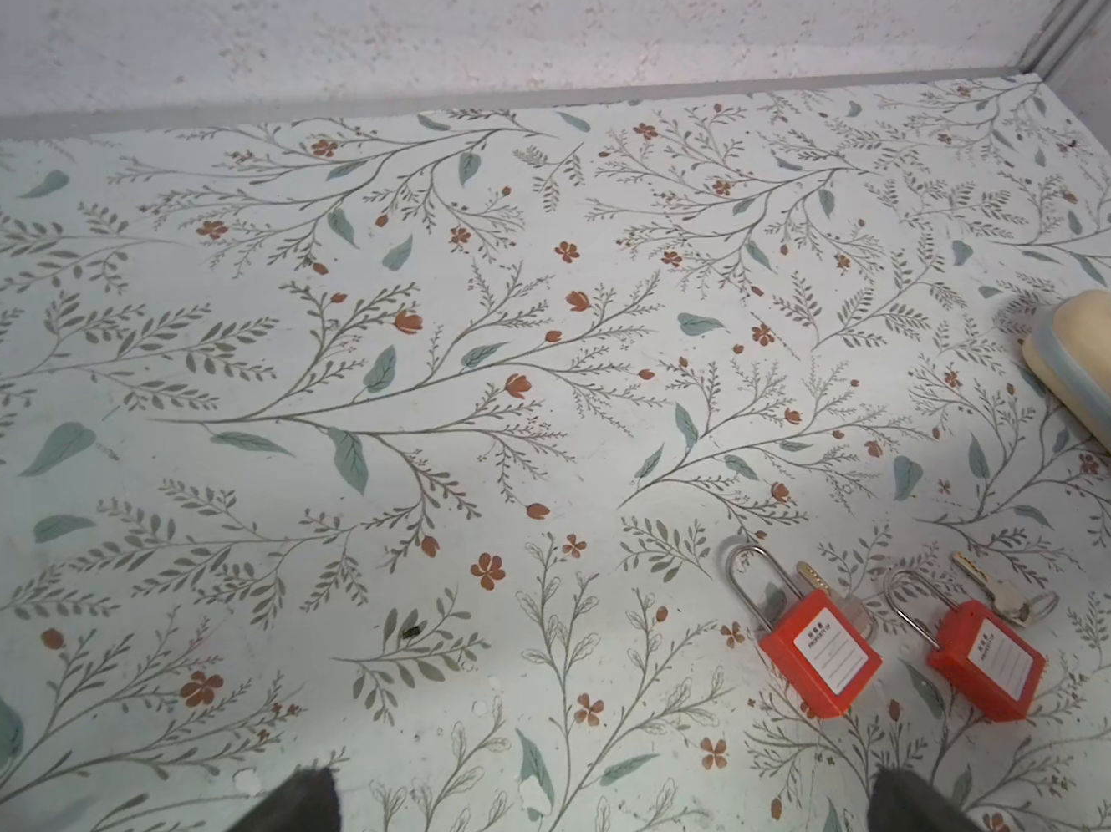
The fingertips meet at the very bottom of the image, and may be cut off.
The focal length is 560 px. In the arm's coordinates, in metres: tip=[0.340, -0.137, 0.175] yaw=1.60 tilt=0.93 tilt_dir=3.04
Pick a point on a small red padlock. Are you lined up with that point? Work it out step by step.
Small red padlock: at (982, 656)
Going straight down, the gripper lands at: (527, 786)
Gap right in the image: about 0.232 m
Gap up in the image: about 0.054 m
Image right, in the arm's axes = (cos(yaw), sin(yaw)) = (cos(1.60), sin(1.60)) = (-0.029, 1.000)
Image up, in the arm's axes = (-sin(yaw), cos(yaw)) = (-1.000, -0.029)
Move = gap right * image right + gap up * image up = 0.232 * (-0.029, 1.000) + 0.054 * (-1.000, -0.029) = (-0.061, 0.230) m
Goal = tip + move = (0.340, -0.137) + (-0.061, 0.230) = (0.279, 0.093) m
Distance to move = sqrt((-0.061)^2 + 0.230^2) = 0.238 m
Lined up (within 0.02 m)? 0.238 >= 0.02, so no
